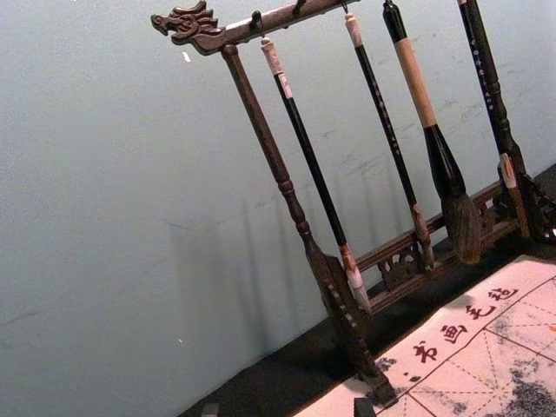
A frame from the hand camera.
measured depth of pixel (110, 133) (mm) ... 334
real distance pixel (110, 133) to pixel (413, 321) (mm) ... 322
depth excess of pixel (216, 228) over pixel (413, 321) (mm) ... 109
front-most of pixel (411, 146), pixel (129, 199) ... pixel (129, 199)
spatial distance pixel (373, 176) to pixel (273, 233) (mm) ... 141
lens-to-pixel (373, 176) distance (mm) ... 419
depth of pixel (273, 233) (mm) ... 395
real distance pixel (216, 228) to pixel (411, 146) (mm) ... 264
